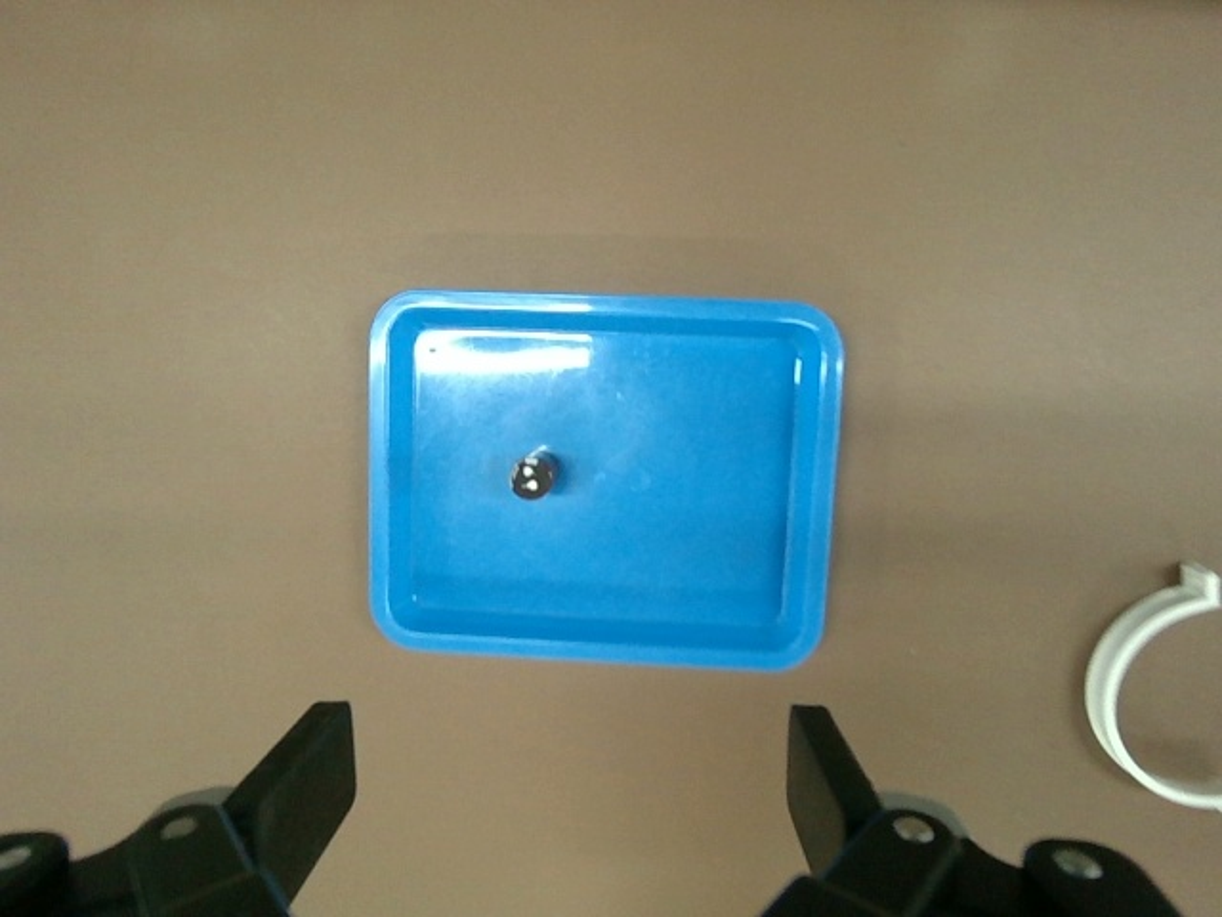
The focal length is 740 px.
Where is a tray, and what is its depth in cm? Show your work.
Location: (602, 308)
Endpoints: (368, 471), (836, 488)
Size in the image = sqrt((836 - 368)^2 + (488 - 471)^2) = 468 px
Real size ≈ 34.0 cm
Distance from the camera = focal length * real size / size in the image = 740 * 34.0 / 468 = 53.8 cm
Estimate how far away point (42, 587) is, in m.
0.59
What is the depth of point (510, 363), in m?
0.55
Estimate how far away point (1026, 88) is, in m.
0.51
